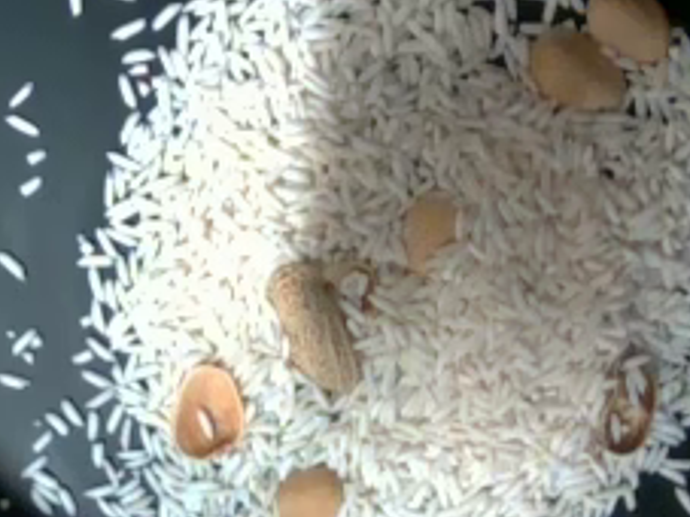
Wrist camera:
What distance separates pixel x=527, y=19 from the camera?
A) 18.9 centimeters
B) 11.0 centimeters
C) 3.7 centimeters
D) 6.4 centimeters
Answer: A)
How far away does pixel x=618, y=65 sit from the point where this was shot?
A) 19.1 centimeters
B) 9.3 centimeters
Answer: A)
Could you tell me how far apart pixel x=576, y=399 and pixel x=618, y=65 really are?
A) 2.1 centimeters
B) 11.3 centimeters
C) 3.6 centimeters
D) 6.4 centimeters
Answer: D)
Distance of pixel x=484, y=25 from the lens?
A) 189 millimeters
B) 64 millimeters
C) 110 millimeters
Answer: A)
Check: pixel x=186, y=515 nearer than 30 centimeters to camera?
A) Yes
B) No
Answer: A)
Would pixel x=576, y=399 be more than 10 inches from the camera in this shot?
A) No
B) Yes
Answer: A)
